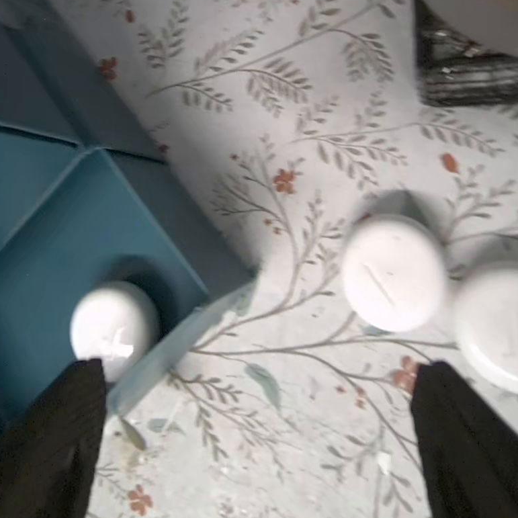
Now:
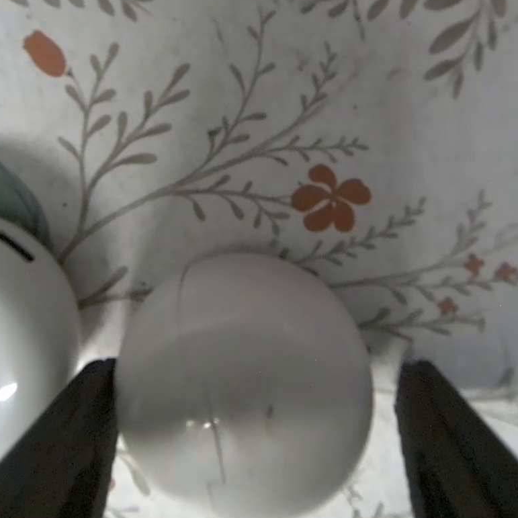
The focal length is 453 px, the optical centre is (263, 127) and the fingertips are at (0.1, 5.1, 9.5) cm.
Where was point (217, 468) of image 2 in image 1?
[509, 349]
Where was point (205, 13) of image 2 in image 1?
out of view
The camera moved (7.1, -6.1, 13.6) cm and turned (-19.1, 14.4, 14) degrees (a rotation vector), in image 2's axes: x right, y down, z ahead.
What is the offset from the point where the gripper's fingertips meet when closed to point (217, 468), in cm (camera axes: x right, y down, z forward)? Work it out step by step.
Same point in image 1: (509, 349)
Lens distortion: small
Without the rotation = (509, 349) rotated by (19.1, -14.4, -14) degrees = (386, 130)
Disparity in y = 130 - 468 = -338 px
Pixels from centre = 130 - 127 = 3 px
Depth = (focal length * move down - pixels from centre * move ahead) / disparity = (453 * (-6.1) - 3 * 13.6) / (-338) = (-2763.3 - 40.8) / (-338) = -2804.1 / (-338) = 8.3 cm
Right of the camera ≈ -0.8 cm
Down from the camera ≈ 5.8 cm
From the fingertips = (right, down, depth) - fingertips = (-0.8, 5.8, 8.3) - (0.1, 5.1, 9.5) = (-0.9, 0.7, -1.2) cm
Would closing now pinch that exact spot? yes
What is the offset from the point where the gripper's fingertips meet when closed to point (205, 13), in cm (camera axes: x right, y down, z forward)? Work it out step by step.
Same point in image 1: out of view, so can't triangulate
Depth by eye ≈ 8.7 cm
Right of the camera ≈ -1.1 cm
Down from the camera ≈ -2.0 cm
From the fingertips = (right, down, depth) - fingertips = (-1.1, -2.0, 8.7) - (0.1, 5.1, 9.5) = (-1.2, -7.1, -0.8) cm
Would closing now pinch that exact spot? no
